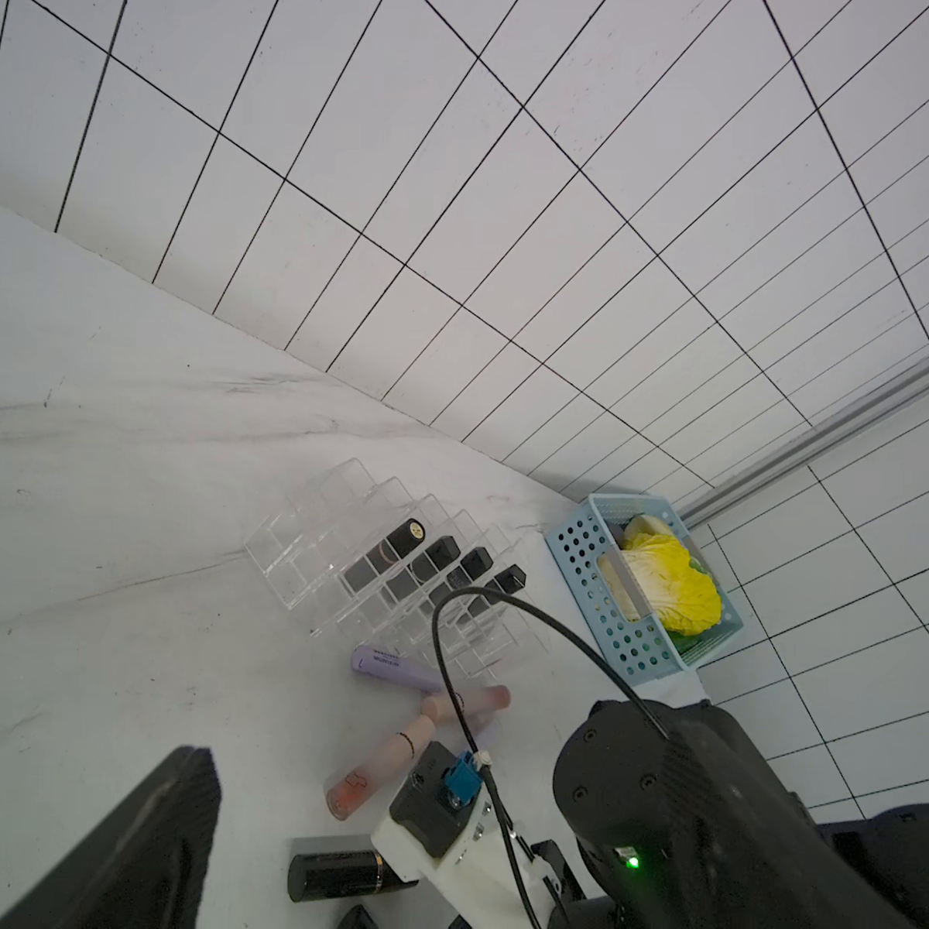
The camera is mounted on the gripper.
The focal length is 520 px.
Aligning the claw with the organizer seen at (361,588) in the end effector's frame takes 3.7 centimeters to the left and 16.9 centimeters down.
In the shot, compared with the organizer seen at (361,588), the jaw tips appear lower.
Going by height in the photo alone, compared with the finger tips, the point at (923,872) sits lower.
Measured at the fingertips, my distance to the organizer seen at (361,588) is 30.6 centimeters.
